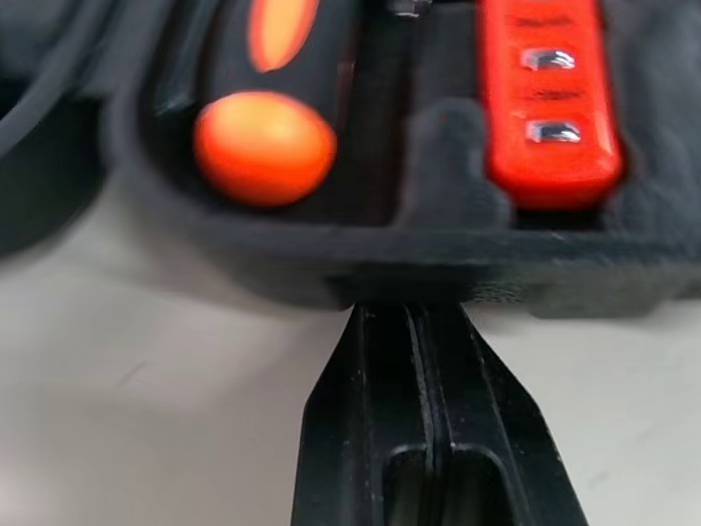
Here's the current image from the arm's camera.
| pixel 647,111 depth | 85 mm. |
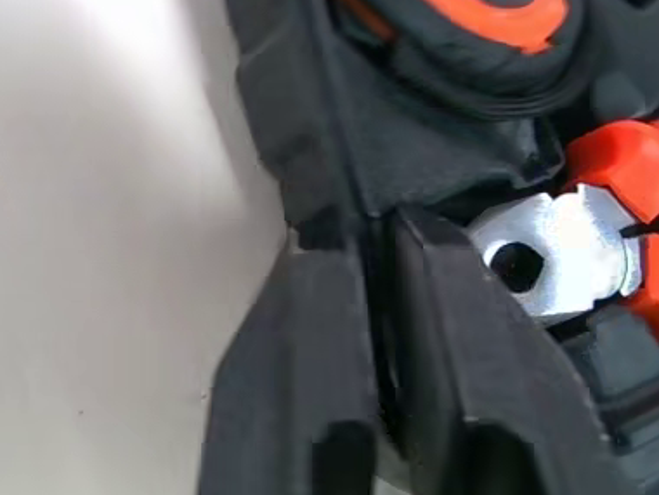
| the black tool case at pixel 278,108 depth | 102 mm. |
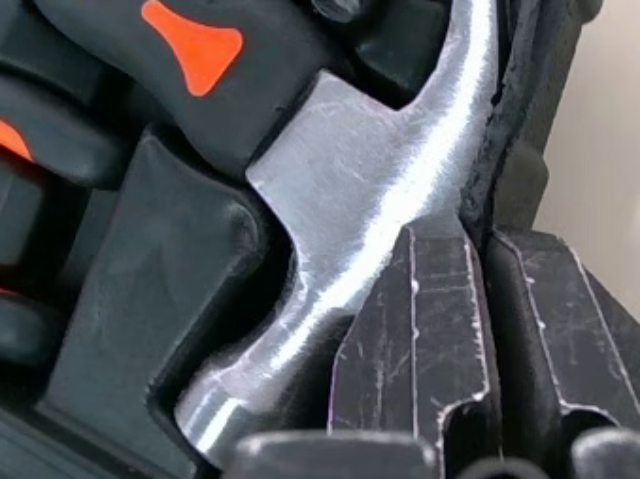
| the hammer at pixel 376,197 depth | 104 mm. |
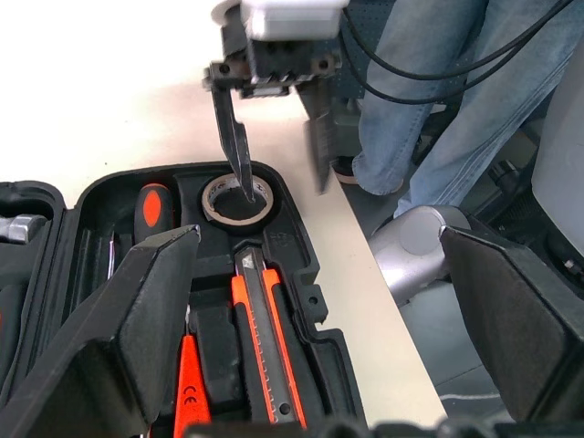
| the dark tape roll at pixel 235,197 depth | 256 mm. |
